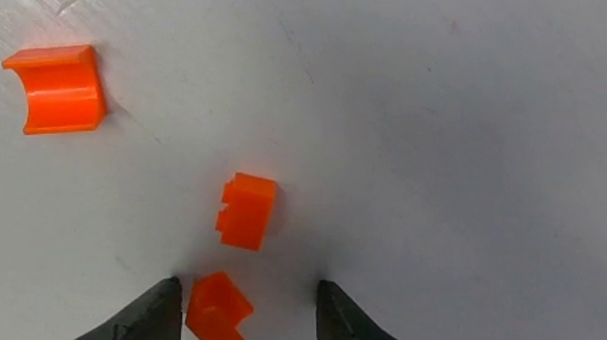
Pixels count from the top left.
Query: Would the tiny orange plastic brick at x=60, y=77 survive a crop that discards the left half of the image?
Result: no
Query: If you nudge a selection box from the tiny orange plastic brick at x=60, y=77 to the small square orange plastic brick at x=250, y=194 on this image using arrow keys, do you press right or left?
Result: right
